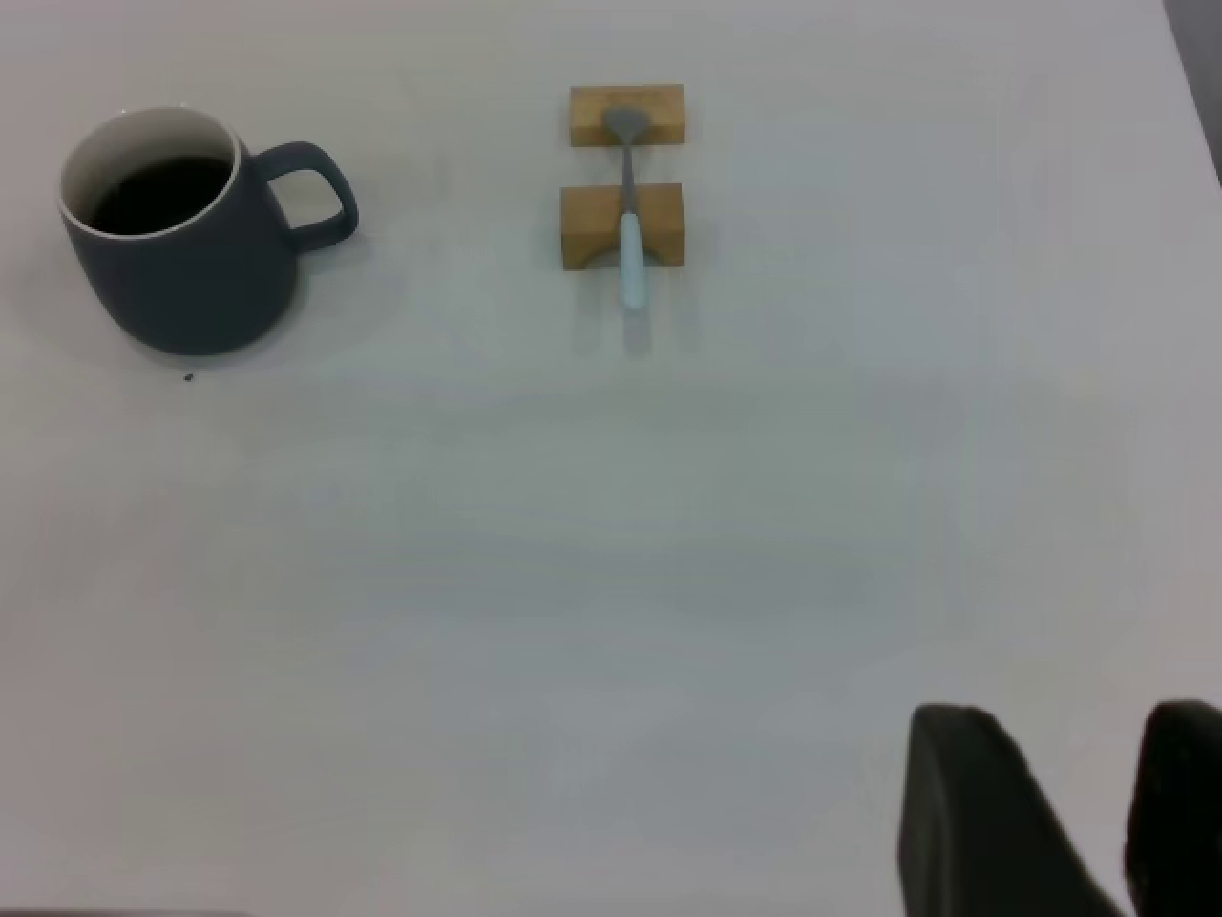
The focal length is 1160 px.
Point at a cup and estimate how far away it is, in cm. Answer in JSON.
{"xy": [182, 237], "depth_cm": 49.8}
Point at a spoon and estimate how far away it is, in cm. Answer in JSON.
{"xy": [631, 249], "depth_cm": 55.1}
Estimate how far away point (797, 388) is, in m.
0.553
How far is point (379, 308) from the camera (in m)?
0.579
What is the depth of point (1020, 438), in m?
0.538
